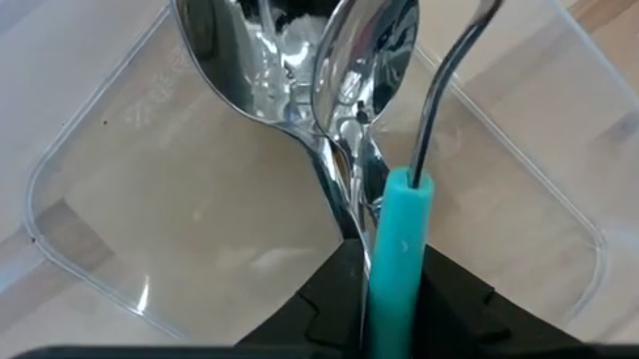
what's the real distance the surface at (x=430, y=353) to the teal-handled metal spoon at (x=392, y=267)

~0.018 m.

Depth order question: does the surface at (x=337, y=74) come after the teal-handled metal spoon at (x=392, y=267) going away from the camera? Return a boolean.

True

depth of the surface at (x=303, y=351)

~0.036 m.

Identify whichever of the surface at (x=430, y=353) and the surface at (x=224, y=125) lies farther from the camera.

The surface at (x=224, y=125).

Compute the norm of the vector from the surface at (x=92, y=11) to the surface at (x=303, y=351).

~0.117 m.

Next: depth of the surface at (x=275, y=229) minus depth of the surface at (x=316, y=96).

~0.032 m.

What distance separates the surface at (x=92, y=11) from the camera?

~0.117 m.

